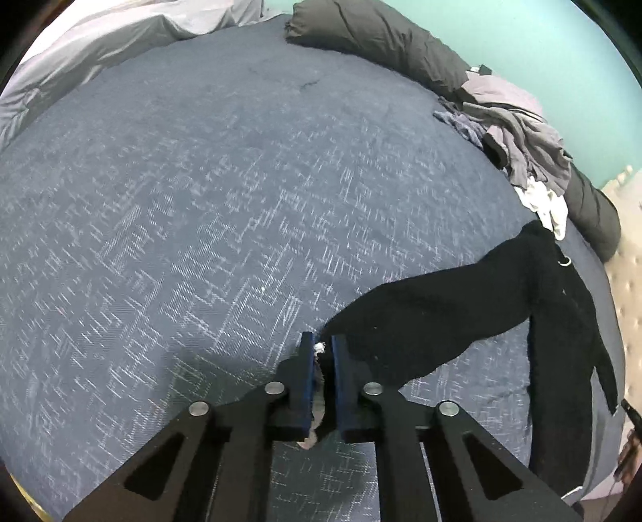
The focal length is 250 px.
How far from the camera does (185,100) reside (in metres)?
0.214

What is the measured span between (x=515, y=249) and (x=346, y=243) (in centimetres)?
21.1

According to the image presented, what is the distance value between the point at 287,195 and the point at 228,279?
3.39 inches

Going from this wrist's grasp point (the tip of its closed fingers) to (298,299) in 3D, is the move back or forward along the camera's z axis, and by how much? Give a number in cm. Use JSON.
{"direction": "forward", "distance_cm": 2.7}

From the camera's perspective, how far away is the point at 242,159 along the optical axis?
194 millimetres

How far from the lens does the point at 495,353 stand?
20.0cm

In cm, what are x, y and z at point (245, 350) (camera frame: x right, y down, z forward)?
(-4.3, 4.4, 13.2)

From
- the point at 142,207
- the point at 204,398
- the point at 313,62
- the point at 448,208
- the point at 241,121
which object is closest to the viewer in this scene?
the point at 204,398

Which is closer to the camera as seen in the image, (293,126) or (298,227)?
(298,227)

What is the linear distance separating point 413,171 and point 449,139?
0.777 feet

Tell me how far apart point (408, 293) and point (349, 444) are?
0.365ft

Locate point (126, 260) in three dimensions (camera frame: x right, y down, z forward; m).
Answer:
(-0.127, -0.008, 0.125)

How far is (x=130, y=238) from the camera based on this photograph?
0.131 meters

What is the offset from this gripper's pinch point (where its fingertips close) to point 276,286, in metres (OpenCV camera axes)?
(-0.028, -0.026, 0.025)

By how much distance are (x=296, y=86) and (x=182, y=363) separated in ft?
1.285

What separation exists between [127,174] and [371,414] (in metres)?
0.236

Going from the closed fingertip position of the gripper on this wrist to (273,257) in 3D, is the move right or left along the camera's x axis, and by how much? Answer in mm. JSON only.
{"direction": "left", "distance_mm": 32}

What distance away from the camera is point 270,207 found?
181 mm

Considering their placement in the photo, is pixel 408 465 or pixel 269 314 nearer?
pixel 408 465

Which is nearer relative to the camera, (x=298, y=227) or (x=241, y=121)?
(x=298, y=227)

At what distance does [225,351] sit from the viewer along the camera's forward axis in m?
0.127

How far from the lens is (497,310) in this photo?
19.5 cm

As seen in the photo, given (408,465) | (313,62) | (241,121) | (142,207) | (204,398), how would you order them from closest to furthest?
(408,465) < (204,398) < (142,207) < (241,121) < (313,62)

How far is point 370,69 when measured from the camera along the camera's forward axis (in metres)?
0.488

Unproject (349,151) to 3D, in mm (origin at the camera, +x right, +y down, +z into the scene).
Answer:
(31, -135, 251)

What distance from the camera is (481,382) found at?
18.0 cm

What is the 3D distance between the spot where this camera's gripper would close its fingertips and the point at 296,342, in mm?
22
